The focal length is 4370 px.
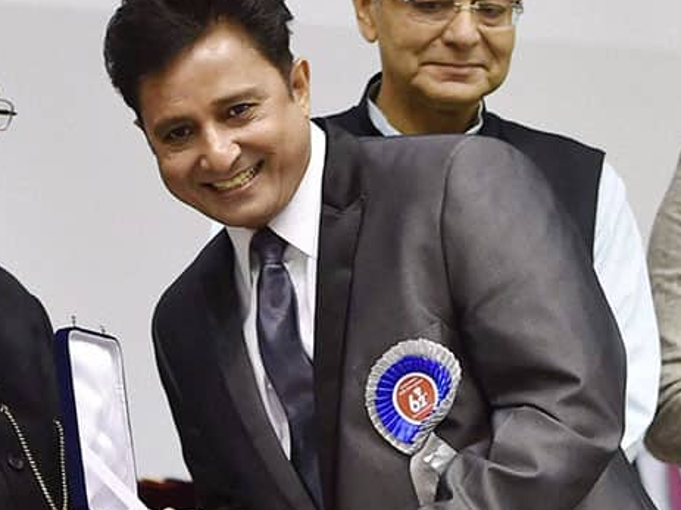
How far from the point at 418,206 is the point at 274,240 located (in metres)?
0.24

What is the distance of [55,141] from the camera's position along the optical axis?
8.34m

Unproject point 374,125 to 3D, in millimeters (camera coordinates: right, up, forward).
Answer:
(48, 185, 6258)

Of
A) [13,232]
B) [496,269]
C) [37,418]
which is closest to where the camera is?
[496,269]

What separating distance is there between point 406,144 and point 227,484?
43cm

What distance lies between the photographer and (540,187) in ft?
15.5

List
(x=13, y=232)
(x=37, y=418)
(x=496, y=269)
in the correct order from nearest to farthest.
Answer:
(x=496, y=269)
(x=37, y=418)
(x=13, y=232)

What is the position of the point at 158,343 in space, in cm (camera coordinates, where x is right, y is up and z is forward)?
(-21, -10, 505)

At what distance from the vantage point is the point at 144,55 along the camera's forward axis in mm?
4683

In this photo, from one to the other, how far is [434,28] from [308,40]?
2520 mm

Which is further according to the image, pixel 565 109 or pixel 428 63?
pixel 565 109

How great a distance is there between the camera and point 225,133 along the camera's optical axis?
4697 millimetres

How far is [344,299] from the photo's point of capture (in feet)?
15.1

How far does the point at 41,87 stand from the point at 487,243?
3.85m

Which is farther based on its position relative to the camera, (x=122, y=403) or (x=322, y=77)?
(x=322, y=77)

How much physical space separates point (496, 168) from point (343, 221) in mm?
173

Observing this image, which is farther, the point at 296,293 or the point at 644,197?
the point at 644,197

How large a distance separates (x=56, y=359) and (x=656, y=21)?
4.71 meters

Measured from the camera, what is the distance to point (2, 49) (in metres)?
8.32

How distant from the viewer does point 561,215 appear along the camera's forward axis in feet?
15.5

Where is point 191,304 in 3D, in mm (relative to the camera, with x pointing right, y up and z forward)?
(-167, -56, 4929)

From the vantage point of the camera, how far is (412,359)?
4532 millimetres

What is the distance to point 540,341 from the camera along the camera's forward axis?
14.7 feet
